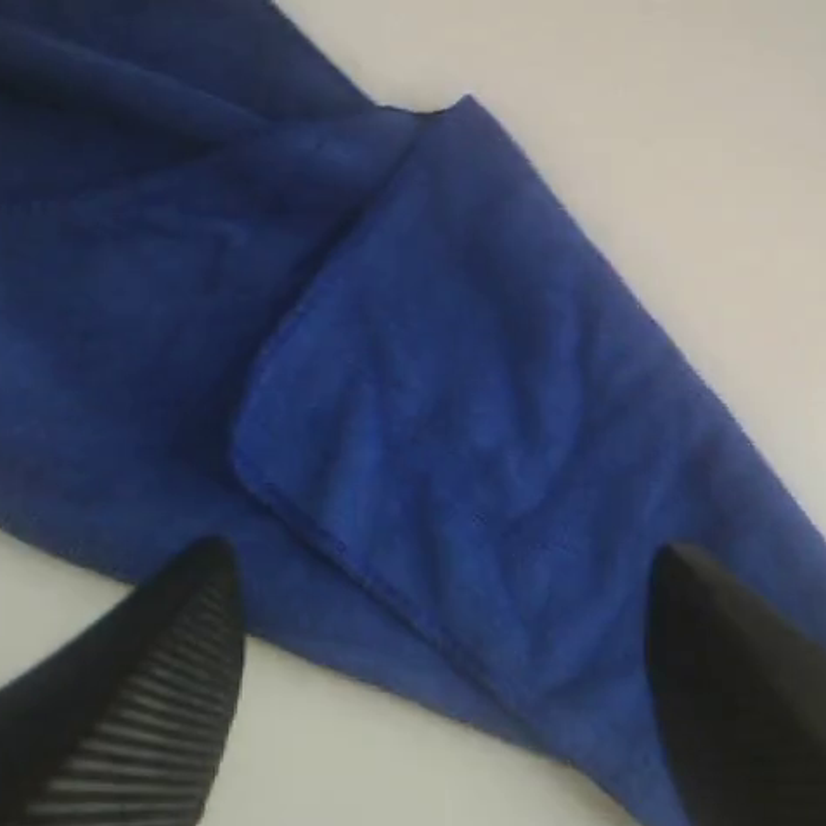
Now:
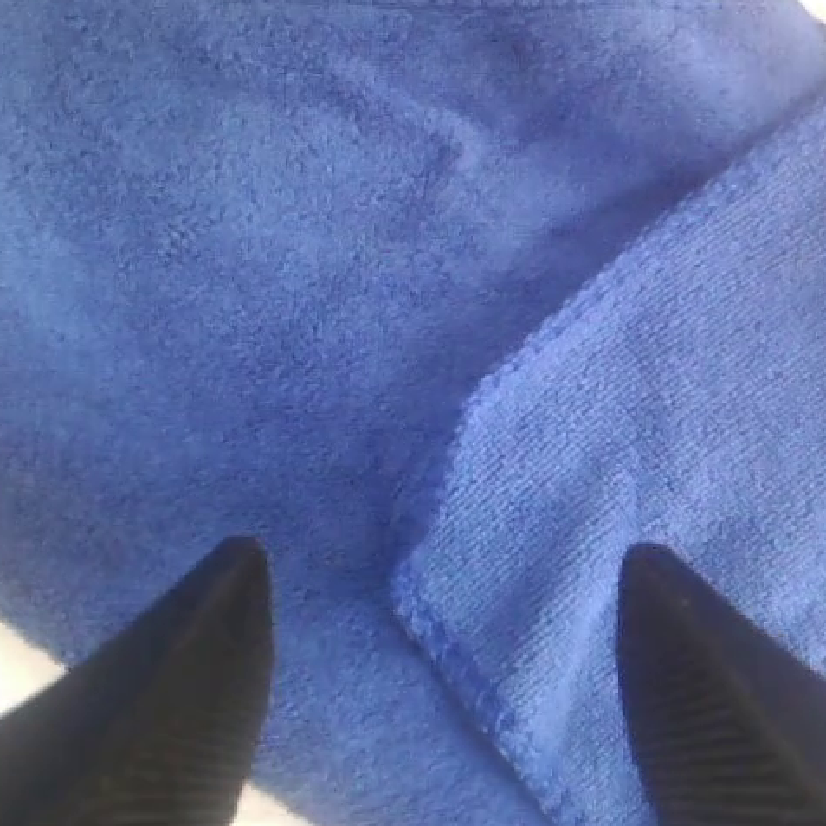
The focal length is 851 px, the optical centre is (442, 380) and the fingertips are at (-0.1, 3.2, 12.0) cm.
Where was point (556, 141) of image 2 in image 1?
[281, 217]
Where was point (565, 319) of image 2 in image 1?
[304, 309]
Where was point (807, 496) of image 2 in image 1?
[479, 370]
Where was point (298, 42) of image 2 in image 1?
[129, 208]
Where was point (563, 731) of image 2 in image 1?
[365, 537]
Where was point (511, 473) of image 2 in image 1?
[301, 400]
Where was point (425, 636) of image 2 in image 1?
[271, 503]
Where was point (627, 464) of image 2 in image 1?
[368, 380]
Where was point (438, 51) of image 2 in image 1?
[205, 191]
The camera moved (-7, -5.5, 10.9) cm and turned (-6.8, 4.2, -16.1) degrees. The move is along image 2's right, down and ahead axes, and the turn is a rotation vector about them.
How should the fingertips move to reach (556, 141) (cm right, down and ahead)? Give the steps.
In image 1: (281, 217)
Lens distortion: small
Corrected for the turn = (281, 217) rotated by (6.8, -4.2, 16.1) degrees = (279, 58)
Shift in x = 279 − 556 = -277 px
Pixels from centre = 279 − 442 = -163 px
Depth = (focal length × move right − pixels from centre × move ahead) / shift = (851 × (-7) − (-163) × 10.9) / (-277) = (-5957 − (-1776.7)) / (-277) = -4180.3 / (-277) = 15.1 cm
Right of the camera = (x − centre x) × depth / focal length = (556 − 442) × 15.1 / 851 = 2.0 cm
Down from the camera = (y − centre y) × depth / focal length = (141 − 380) × 15.1 / 851 = -4.2 cm
From the fingertips = (right, down, depth) − fingertips = (2.0, -4.2, 15.1) − (-0.1, 3.2, 12.0) = (2.1, -7.4, 3.1) cm
Is that point where the fingertips would close? no
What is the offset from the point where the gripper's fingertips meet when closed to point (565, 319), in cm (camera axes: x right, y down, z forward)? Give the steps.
In image 1: (304, 309)
Lens distortion: small
Corrected for the turn = (304, 309) rotated by (6.8, -4.2, 16.1) degrees = (277, 159)
Shift in x = 277 − 565 = -288 px
Pixels from centre = 277 − 442 = -165 px
Depth = (focal length × move right − pixels from centre × move ahead) / shift = (851 × (-7) − (-165) × 10.9) / (-288) = (-5957 − (-1798.5)) / (-288) = -4158.5 / (-288) = 14.4 cm
Right of the camera = (x − centre x) × depth / focal length = (565 − 442) × 14.4 / 851 = 2.1 cm
Down from the camera = (y − centre y) × depth / focal length = (319 − 380) × 14.4 / 851 = -1.0 cm
From the fingertips = (right, down, depth) − fingertips = (2.1, -1.0, 14.4) − (-0.1, 3.2, 12.0) = (2.2, -4.2, 2.4) cm
Is that point where the fingertips would close? no
